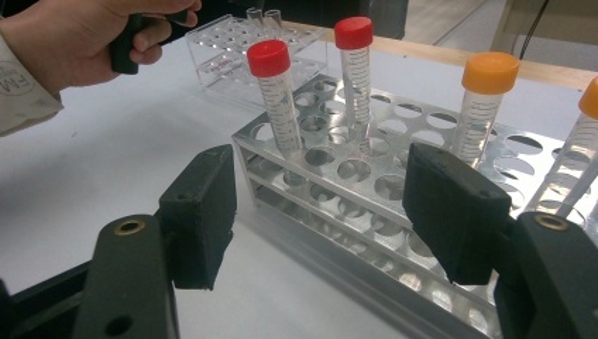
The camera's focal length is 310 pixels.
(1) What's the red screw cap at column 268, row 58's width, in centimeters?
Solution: Just about 2.0 centimeters.
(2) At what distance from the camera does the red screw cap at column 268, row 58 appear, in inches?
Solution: Maybe 5.9 inches.
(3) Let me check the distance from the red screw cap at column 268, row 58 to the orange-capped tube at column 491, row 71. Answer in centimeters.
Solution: Best guess: 10.0 centimeters.
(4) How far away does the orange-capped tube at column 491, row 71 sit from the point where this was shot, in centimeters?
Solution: 13.0 centimeters.
